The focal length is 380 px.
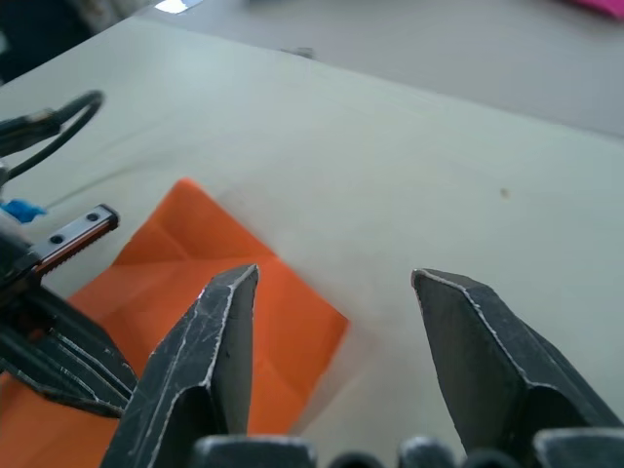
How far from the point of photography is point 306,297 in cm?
17.4

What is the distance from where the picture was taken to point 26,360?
5.47 inches

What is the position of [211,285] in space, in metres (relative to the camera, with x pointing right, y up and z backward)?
(-0.021, -0.011, -0.079)

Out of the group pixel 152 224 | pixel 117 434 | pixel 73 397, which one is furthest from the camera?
pixel 152 224

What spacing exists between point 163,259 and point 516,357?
18.9 cm

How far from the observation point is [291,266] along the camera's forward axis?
0.650 feet

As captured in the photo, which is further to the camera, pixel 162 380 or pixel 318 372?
pixel 318 372

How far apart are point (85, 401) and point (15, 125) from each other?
0.12 meters

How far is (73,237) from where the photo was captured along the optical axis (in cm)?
17.0

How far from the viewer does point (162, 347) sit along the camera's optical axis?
0.07m

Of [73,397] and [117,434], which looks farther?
[73,397]

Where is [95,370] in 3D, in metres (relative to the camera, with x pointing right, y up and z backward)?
(-0.081, -0.052, -0.140)

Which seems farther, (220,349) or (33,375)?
(33,375)

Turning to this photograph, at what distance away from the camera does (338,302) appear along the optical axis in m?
0.17

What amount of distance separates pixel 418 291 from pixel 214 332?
0.194ft

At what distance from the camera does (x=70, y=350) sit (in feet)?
0.47

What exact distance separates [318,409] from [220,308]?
0.09 m

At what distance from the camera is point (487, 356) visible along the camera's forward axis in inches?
2.60

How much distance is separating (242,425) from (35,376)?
111mm

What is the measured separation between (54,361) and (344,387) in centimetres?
10.9

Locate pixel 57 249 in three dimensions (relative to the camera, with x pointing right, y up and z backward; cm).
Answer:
(-11.0, -0.8, -16.2)

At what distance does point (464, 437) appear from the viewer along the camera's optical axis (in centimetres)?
7.3

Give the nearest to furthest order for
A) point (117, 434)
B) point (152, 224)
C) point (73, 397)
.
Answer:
point (117, 434) < point (73, 397) < point (152, 224)
